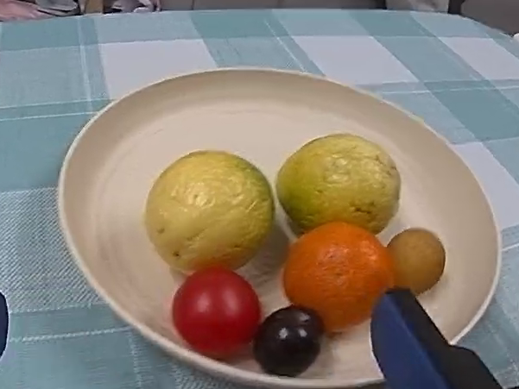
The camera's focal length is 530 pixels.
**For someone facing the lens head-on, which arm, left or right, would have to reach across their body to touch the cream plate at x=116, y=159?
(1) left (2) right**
1

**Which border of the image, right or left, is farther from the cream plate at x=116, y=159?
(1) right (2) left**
1

